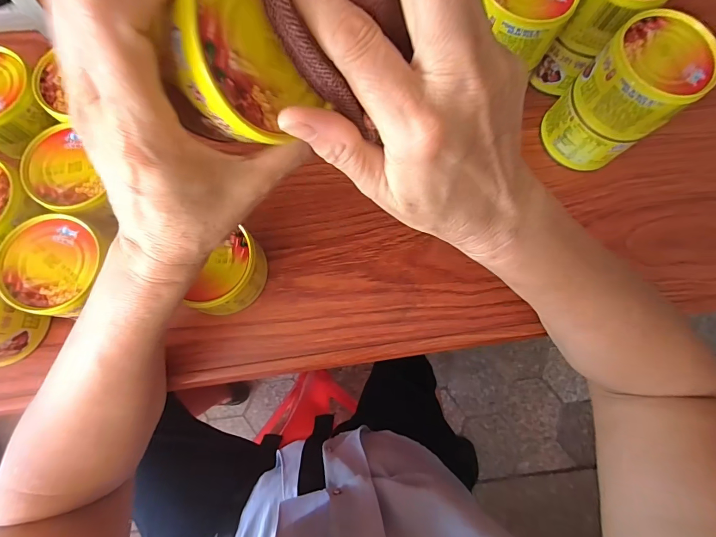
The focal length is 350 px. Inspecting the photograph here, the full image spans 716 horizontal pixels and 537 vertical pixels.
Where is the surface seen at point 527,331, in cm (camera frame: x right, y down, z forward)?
(14.3, 5.4, 30.2)

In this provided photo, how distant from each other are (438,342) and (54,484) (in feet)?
0.916

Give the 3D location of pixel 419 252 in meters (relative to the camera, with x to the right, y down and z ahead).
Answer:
(0.053, -0.014, 0.309)

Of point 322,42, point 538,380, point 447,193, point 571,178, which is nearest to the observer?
point 322,42

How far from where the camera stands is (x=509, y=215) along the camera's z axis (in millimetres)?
185

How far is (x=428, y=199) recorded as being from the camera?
0.161m

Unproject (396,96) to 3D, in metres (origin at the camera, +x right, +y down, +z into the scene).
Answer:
(0.014, -0.063, 0.131)

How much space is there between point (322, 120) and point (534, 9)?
0.745 ft

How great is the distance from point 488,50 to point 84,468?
0.320 metres

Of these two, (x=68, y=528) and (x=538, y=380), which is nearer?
(x=68, y=528)

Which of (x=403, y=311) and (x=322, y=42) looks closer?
(x=322, y=42)

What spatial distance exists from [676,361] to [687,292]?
0.114 meters

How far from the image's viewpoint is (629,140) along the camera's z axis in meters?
0.293

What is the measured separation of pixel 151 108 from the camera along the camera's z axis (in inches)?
4.66

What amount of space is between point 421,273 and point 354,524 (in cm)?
22.2

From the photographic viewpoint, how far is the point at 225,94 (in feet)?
0.421

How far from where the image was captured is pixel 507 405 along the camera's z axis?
1087 mm

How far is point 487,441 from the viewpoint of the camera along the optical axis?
1053mm

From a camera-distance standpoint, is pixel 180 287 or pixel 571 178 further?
pixel 571 178

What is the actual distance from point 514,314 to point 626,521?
0.146 m

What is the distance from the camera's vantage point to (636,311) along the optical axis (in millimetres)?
234

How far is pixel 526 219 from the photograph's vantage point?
0.190 m

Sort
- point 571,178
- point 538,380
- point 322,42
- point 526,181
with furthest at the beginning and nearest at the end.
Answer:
point 538,380 > point 571,178 > point 526,181 > point 322,42
